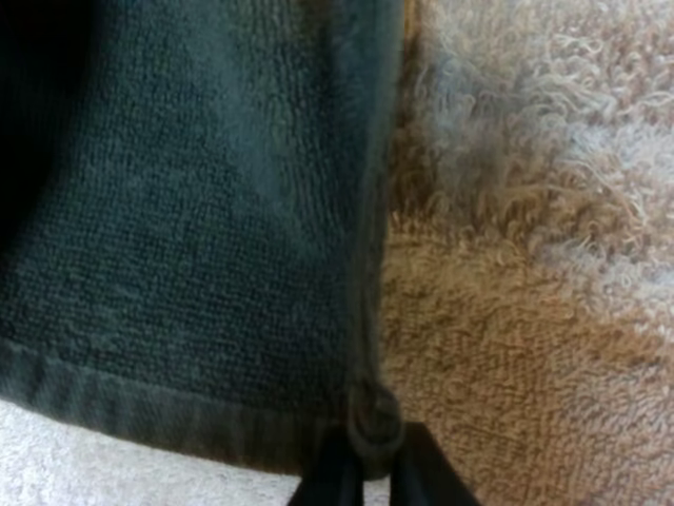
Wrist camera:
Distance from pixel [654, 440] to the towel located at [191, 264] (cm)? Answer: 13.1
Distance from pixel [593, 56] to pixel [33, 105] (cm)? Answer: 13.5
Distance from pixel [252, 308] to pixel [600, 234] (cm)? Answer: 9.5
Distance from pixel [629, 291] to pixel [139, 291] (cm)? Answer: 12.2
From where this photo was taken, how far away is pixel [600, 234] (cm)? Answer: 16.8
I'm trying to figure out if pixel [654, 440] or the towel located at [191, 264] is closer to the camera. Which? Answer: towel located at [191, 264]
